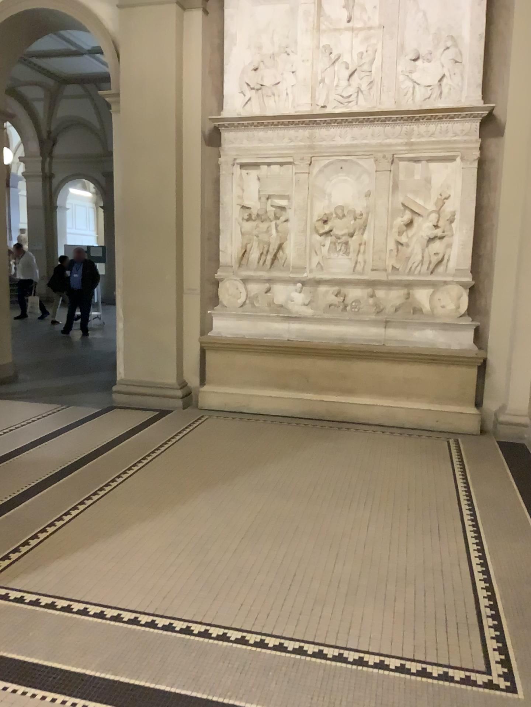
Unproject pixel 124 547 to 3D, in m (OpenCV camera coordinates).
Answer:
(-0.75, 1.04, 3.14)

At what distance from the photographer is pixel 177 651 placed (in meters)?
2.33

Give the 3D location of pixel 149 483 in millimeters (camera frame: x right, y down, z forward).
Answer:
(-795, 895, 4012)

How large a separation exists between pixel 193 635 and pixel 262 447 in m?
2.45

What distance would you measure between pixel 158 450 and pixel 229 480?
82cm

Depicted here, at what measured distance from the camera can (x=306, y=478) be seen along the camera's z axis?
13.8ft

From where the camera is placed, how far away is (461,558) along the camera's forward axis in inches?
123

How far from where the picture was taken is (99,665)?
7.36 feet

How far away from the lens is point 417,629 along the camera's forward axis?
2.50 m

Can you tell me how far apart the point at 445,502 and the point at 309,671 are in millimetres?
1871

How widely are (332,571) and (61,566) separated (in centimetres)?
134

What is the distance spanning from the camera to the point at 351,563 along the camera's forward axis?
3039 millimetres

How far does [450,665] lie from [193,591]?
116 cm

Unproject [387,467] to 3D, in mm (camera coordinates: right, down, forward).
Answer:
(907, 869, 4453)

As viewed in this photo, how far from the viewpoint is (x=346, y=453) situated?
4762mm

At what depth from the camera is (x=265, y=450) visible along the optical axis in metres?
4.78

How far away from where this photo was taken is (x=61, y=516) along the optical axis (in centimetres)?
347
